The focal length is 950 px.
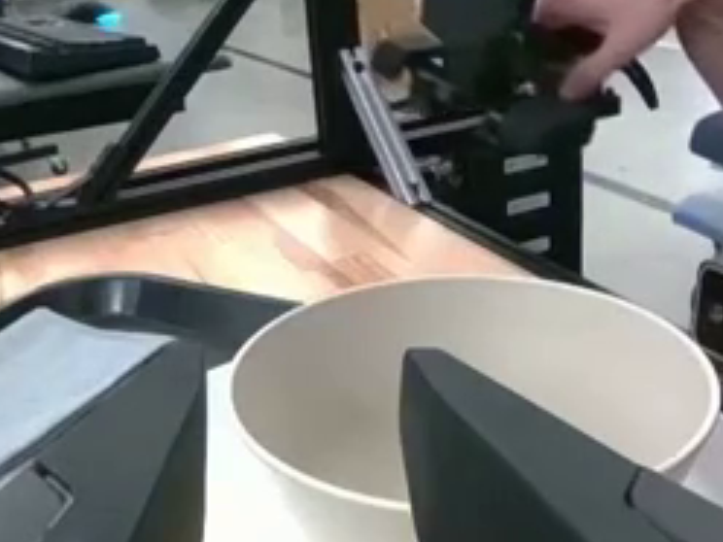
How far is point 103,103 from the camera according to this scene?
3.416ft

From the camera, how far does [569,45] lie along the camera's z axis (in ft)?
1.905

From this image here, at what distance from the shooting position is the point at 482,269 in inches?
25.29

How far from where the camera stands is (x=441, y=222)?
0.718 m

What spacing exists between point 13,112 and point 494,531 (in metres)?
1.026

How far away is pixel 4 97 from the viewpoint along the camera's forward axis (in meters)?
1.008

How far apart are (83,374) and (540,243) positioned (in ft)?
1.855

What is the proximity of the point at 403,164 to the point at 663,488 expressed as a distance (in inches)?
27.87

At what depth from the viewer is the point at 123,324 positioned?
58.4 cm

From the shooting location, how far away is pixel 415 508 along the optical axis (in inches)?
4.01

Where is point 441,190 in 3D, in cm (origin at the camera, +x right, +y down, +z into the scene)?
(6.9, -7.4, 87.6)

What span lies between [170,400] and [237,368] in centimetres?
27.0

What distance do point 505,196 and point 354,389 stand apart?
0.538 meters

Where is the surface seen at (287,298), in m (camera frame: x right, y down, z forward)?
(-0.050, 0.017, 0.612)

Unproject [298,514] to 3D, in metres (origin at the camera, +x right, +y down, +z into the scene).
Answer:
(-0.021, 0.078, 0.309)

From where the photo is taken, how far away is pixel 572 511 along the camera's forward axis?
7.2 cm

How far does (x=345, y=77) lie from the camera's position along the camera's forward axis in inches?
32.00
